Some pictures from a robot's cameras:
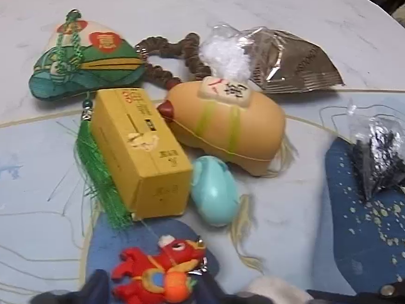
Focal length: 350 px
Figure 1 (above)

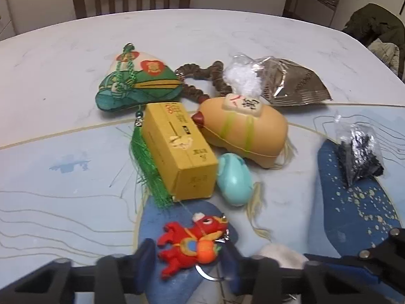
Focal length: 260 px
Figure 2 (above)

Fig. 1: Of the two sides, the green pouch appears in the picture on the left.
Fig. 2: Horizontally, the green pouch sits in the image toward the left.
